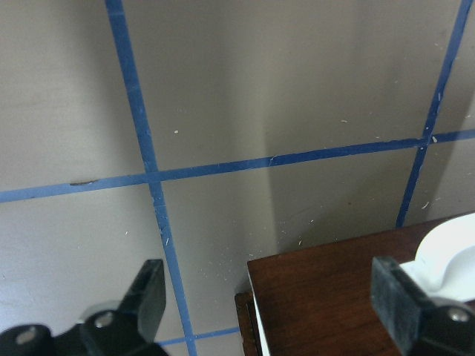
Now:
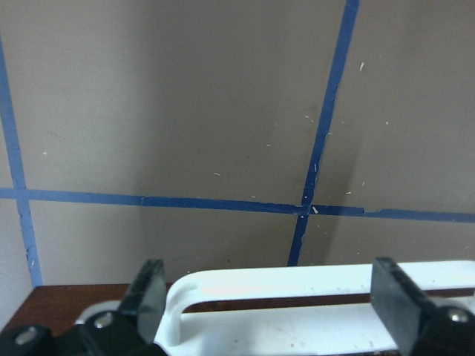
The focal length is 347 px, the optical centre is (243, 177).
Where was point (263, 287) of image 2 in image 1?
out of view
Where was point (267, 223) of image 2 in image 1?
[388, 161]
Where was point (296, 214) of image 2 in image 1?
[416, 147]
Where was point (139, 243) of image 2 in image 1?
[266, 203]
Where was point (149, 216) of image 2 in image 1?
[277, 176]
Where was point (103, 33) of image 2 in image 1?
out of view
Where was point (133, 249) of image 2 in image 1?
[261, 210]
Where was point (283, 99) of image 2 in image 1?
[414, 30]
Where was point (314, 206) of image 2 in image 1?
[434, 136]
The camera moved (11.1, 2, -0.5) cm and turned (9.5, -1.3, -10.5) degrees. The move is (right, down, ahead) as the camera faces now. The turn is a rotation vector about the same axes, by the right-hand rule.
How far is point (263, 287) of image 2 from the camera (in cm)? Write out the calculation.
Match in image 1: out of view, so can't triangulate
Depth ≈ 16.4 cm
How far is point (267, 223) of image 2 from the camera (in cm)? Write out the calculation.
Match in image 1: (388, 161)
Lens distortion: small
Corrected for the turn = (388, 161) rotated by (-9.5, 1.3, 10.5) degrees = (394, 247)
Disparity in x = 394 − 267 = 127 px
Pixels from centre = 394 − 243 = 151 px
Depth = (focal length × move right − pixels from centre × move ahead) / disparity = (347 × 11.1 − 151 × (-0.5)) / 127 = (3851.7 − (-75.5)) / 127 = 3927.2 / 127 = 30.9 cm
